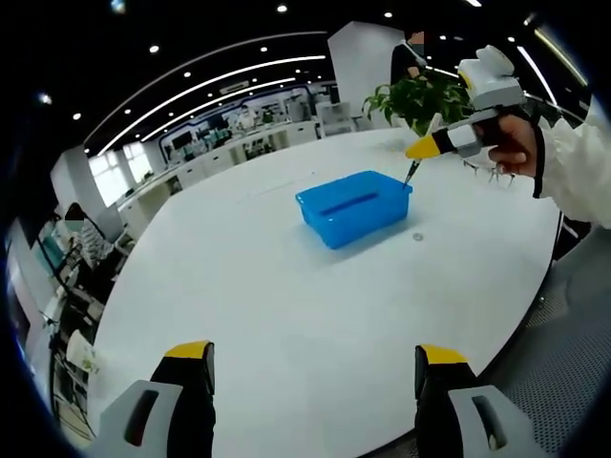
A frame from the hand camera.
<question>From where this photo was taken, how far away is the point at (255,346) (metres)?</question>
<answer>0.194 metres</answer>
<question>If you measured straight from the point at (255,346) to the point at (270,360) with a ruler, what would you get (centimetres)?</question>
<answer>2.5 centimetres</answer>
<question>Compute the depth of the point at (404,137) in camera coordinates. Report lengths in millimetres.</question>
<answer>816 millimetres</answer>
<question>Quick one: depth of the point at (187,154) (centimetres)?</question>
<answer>416.0 centimetres</answer>
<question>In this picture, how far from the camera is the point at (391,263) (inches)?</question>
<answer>9.8 inches</answer>
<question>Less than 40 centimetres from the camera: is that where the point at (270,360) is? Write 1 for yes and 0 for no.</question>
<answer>1</answer>
